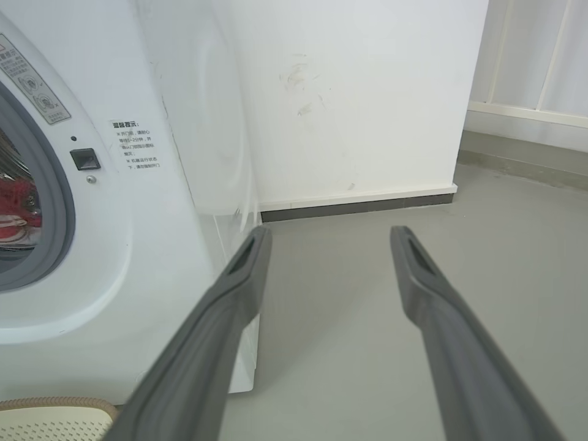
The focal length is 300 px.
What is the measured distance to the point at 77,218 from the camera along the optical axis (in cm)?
37.3

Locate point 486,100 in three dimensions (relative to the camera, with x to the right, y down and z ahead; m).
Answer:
(0.897, -0.564, 1.312)

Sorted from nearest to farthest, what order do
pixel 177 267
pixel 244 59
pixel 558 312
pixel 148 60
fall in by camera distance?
pixel 148 60
pixel 177 267
pixel 558 312
pixel 244 59

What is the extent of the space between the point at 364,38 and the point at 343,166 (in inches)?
14.21

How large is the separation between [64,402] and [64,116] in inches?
16.19

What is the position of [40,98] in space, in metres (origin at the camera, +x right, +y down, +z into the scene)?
(-0.237, -0.114, 0.298)

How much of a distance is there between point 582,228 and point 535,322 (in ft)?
1.560

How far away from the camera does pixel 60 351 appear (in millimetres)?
472

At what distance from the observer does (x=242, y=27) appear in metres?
0.765

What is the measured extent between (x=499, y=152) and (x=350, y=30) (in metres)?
0.921

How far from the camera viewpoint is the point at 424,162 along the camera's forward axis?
951mm

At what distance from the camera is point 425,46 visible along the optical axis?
769 millimetres

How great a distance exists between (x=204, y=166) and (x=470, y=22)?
2.643ft

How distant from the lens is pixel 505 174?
1.178 metres

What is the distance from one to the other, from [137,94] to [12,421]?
54.4 centimetres

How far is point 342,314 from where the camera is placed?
28.02 inches

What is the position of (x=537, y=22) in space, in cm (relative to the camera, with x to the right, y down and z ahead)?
(94.7, -77.8, 104.3)

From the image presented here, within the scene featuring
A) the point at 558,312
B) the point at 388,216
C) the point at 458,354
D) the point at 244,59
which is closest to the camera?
the point at 458,354

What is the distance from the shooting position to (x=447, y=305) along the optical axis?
0.245ft

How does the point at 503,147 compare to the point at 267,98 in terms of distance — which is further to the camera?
the point at 503,147

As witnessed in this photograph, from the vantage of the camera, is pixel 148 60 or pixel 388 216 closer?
pixel 148 60

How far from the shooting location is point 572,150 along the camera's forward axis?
1179 mm

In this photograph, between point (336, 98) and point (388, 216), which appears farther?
point (388, 216)
